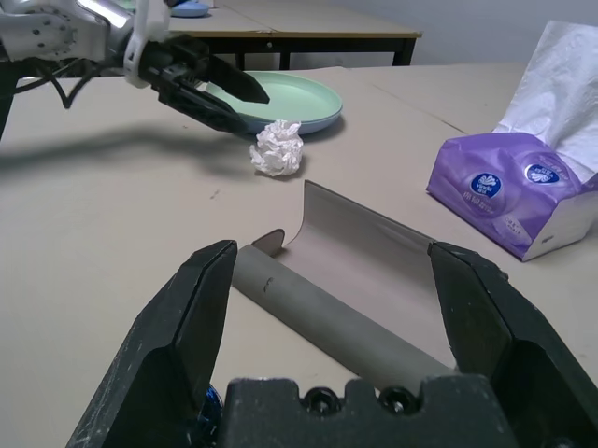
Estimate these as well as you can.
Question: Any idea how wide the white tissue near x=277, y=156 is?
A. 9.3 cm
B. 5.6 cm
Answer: B.

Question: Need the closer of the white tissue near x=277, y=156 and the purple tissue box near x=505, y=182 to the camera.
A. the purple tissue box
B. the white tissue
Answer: A.

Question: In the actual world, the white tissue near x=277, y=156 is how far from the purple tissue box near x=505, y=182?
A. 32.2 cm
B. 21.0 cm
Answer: B.

